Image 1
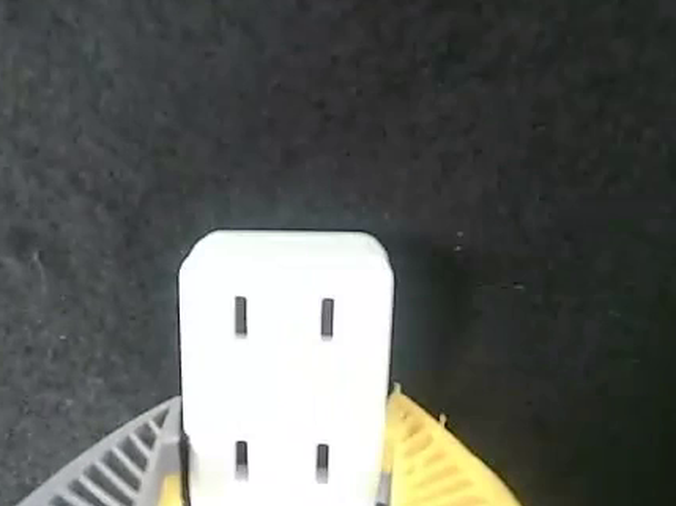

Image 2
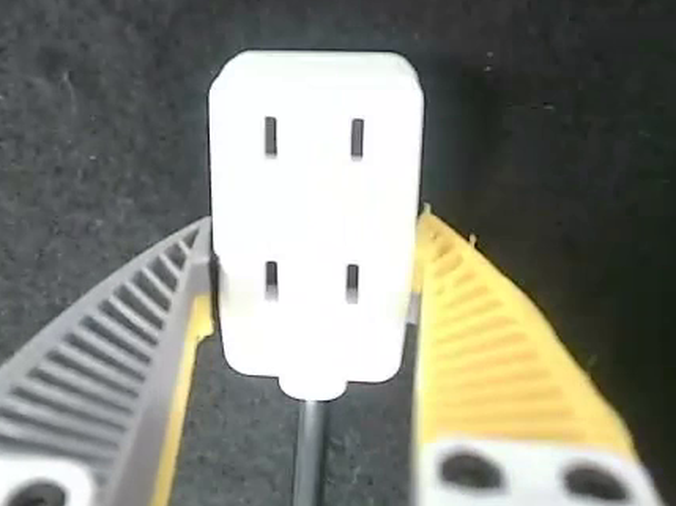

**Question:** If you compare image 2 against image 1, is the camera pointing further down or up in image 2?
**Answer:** down

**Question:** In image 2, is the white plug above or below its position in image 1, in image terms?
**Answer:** above

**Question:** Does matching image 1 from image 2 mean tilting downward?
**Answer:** no

